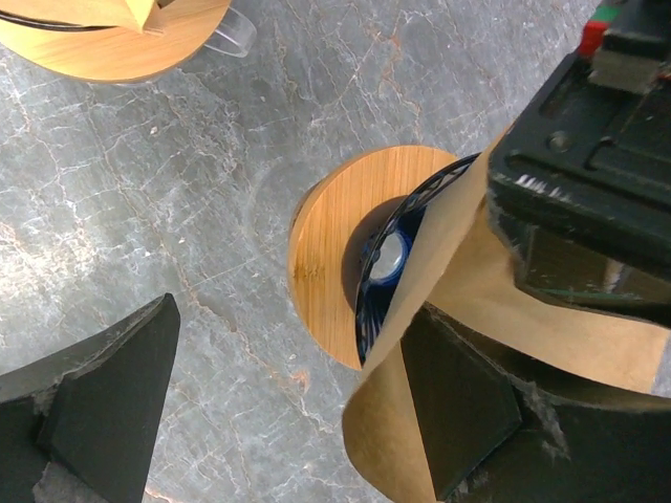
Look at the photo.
Give the depth of point 15,242 relative to the camera. ~25.8 cm
Which is the more faraway one, point 236,125 or point 647,372? point 236,125
What's the depth of point 280,232 in this frame? ~32.3 cm
For this image, determine the depth of point 493,42. ~35.9 cm
What's the spatial distance between point 236,125 and point 464,45? ~18.5 cm
